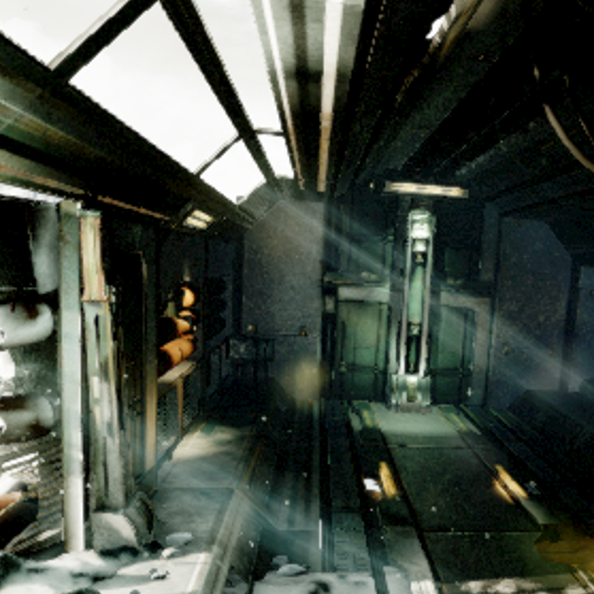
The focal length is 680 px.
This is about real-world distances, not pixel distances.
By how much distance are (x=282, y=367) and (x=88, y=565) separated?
9.18m

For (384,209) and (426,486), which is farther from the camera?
(384,209)

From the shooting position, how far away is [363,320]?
1419cm

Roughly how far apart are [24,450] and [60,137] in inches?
99.7

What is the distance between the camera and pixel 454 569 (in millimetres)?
6181

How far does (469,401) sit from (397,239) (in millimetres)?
3768

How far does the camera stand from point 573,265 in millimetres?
13957

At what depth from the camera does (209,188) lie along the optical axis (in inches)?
317

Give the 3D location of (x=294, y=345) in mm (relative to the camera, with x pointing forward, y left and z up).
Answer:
(14233, -21, -1062)

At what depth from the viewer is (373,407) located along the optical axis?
541 inches

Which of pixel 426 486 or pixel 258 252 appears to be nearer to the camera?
pixel 426 486

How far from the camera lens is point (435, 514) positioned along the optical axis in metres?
7.68

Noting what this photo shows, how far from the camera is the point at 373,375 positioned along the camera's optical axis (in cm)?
1423

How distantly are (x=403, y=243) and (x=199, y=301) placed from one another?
5.14 metres

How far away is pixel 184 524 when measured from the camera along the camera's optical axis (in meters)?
6.17

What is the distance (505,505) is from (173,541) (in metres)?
4.31

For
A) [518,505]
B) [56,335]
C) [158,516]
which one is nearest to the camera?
[56,335]

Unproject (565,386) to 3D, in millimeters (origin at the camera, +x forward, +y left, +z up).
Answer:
(14075, -5881, -1956)

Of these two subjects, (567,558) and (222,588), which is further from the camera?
(567,558)

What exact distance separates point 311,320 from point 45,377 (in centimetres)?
866

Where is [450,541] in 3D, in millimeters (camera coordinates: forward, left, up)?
(6852, -1629, -2616)

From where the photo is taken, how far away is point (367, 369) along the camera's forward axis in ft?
46.7

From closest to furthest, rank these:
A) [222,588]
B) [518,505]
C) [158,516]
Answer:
[222,588]
[158,516]
[518,505]
